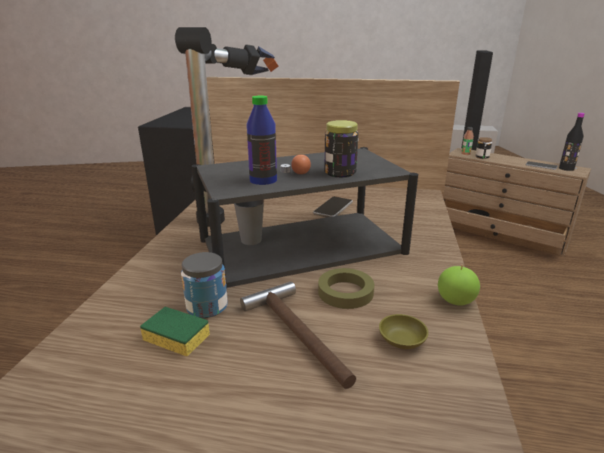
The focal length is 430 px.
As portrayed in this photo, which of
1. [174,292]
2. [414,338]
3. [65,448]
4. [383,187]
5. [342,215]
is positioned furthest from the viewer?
[383,187]

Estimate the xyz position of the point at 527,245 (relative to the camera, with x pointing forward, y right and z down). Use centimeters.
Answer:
(251.8, 131.8, 11.3)

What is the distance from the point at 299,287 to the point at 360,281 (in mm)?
128

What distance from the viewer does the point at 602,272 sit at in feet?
7.48

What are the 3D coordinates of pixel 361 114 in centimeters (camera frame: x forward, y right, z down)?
(135.9, 18.7, -35.4)

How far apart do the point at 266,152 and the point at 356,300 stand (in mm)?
340

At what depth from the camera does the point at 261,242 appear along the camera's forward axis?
105.7cm

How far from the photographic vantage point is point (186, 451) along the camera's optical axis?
1.825ft

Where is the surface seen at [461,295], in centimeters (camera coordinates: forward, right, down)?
(80.3, 29.8, 12.9)

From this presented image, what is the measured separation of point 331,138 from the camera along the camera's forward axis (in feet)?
2.93

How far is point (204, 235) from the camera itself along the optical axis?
1.08 metres

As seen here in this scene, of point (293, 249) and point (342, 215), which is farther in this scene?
point (342, 215)

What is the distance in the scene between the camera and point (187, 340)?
705 mm

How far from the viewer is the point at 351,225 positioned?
1.15 metres

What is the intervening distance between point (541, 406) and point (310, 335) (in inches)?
47.16

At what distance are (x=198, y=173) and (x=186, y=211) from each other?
31.5cm

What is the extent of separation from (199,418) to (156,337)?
7.14 inches

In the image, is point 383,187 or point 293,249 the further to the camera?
point 383,187

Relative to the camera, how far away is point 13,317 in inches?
76.85

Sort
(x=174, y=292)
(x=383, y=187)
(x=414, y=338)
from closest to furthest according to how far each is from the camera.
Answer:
1. (x=414, y=338)
2. (x=174, y=292)
3. (x=383, y=187)

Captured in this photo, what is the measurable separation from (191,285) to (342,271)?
31.6cm

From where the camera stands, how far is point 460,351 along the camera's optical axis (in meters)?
0.72
